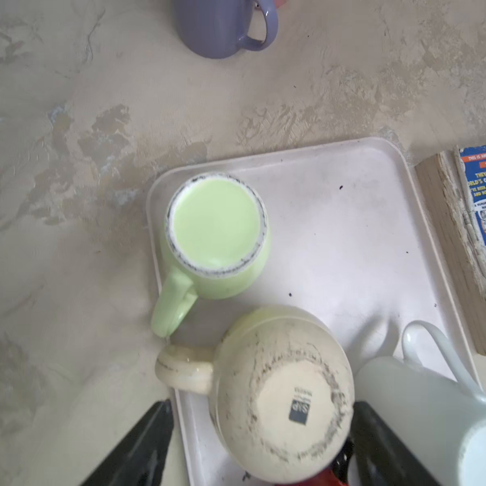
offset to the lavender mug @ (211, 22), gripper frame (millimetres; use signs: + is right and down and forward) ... -43, -139, 250
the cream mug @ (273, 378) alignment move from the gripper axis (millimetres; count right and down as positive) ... 8, 51
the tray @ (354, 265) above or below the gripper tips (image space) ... above
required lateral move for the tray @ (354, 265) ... right
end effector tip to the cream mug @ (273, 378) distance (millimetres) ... 68
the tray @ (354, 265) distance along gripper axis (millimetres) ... 168
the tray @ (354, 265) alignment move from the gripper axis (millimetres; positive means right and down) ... 95, 61
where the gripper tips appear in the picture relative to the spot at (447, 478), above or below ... above
